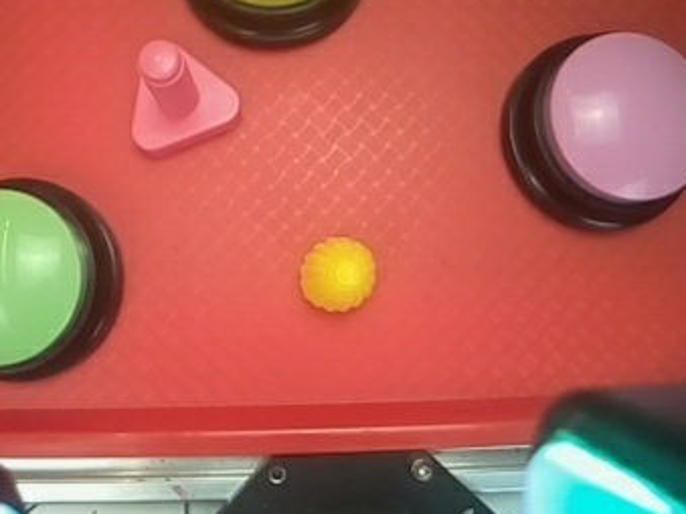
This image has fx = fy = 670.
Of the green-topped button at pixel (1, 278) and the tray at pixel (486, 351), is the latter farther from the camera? yes
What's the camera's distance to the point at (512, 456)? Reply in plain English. From the lens, the point at (512, 456) is about 305 millimetres away.
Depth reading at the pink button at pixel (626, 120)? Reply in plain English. The range from the camera to the pink button at pixel (626, 120) is 278 millimetres.
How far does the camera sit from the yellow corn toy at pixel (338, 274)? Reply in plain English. The yellow corn toy at pixel (338, 274) sits 278 millimetres from the camera.
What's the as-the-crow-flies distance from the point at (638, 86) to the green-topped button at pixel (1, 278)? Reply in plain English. From the point at (638, 86) to the green-topped button at pixel (1, 278) it is 267 millimetres.
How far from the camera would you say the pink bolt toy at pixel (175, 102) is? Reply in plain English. The pink bolt toy at pixel (175, 102) is at a depth of 285 millimetres.
